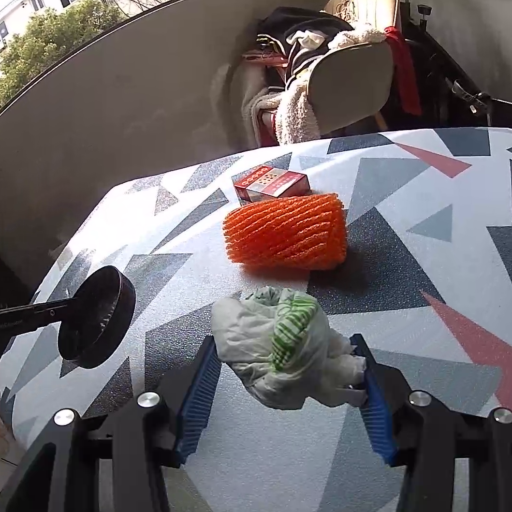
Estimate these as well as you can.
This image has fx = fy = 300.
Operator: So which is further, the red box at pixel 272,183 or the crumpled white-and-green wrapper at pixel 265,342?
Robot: the red box
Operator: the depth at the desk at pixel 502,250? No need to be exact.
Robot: 22 cm
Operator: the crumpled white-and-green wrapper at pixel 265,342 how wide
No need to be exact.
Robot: 5 cm
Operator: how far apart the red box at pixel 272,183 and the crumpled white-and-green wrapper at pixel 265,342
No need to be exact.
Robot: 30 cm
